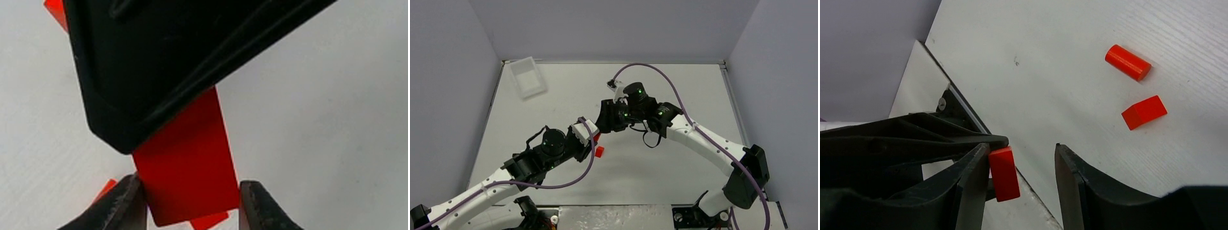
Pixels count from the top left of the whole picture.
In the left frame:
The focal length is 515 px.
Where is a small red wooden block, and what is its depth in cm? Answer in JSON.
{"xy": [185, 157], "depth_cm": 13.2}
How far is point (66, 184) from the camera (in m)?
0.368
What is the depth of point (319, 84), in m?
0.367
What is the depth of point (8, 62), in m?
0.406
